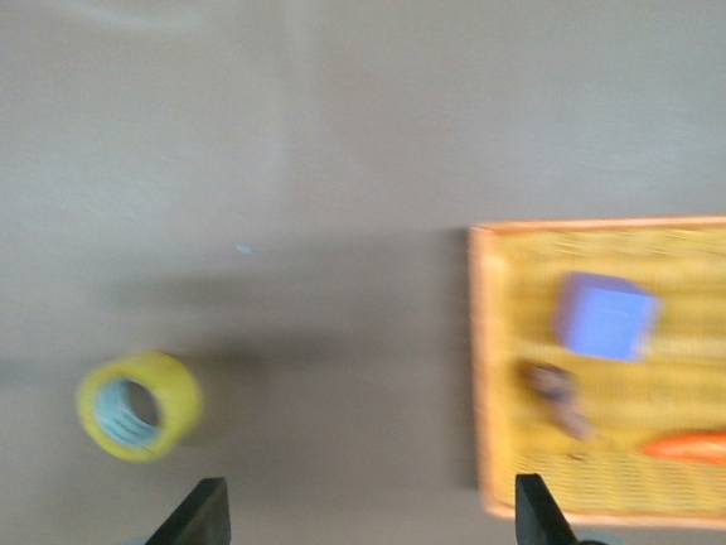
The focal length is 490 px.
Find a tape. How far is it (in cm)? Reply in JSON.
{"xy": [107, 415], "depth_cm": 53.1}
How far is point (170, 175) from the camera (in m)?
0.508
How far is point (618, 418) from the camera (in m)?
0.495
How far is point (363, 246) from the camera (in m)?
0.498
